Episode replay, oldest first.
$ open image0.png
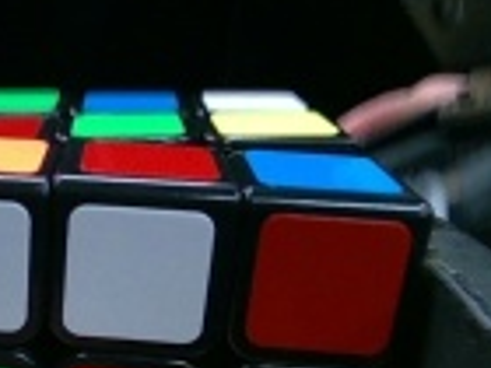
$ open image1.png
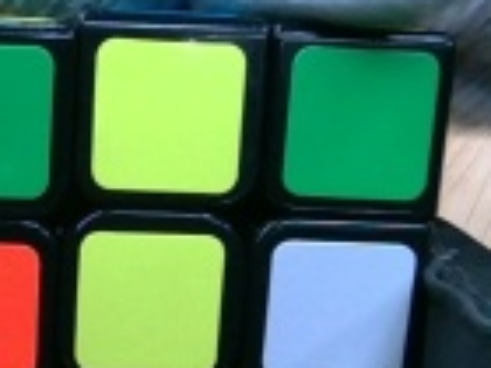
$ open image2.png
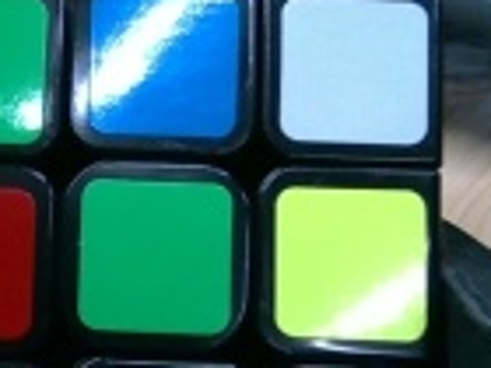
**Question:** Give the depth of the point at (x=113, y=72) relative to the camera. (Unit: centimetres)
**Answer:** 8.0

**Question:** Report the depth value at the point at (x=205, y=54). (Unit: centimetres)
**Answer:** 8.3

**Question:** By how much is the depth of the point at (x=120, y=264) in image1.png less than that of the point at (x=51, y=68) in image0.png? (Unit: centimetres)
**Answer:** 139.7

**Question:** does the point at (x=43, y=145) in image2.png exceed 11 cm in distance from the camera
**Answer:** no

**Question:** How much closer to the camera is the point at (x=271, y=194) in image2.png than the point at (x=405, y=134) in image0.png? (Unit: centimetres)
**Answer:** 15.5

